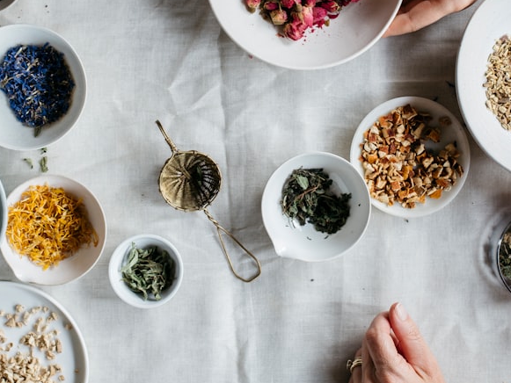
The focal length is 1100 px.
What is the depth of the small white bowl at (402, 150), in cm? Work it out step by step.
Edge pixels: (409, 96), (409, 219)
Real span ~ 10.0 cm
Span in pixels = 219 - 96 = 123 px
Depth = focal length * real span / span in pixels = 1100 * 10.0 / 123 = 89.4 cm
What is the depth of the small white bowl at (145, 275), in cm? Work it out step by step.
Edge pixels: (108, 271), (182, 271)
Real span ~ 6.0 cm
Span in pixels = 182 - 108 = 74 px
Depth = focal length * real span / span in pixels = 1100 * 6.0 / 74 = 89.2 cm
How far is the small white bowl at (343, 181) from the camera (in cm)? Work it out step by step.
Edge pixels: (260, 207), (371, 207)
Real span ~ 8.9 cm
Span in pixels = 371 - 260 = 111 px
Depth = focal length * real span / span in pixels = 1100 * 8.9 / 111 = 88.2 cm
